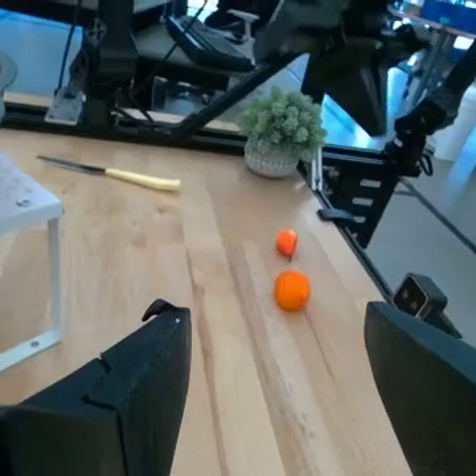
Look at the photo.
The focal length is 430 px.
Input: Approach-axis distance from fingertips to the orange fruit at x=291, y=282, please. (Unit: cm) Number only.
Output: 31.6
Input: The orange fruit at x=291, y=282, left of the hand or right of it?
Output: right
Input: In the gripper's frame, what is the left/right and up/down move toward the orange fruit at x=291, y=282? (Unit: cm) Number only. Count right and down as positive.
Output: (4.6, 13.9)
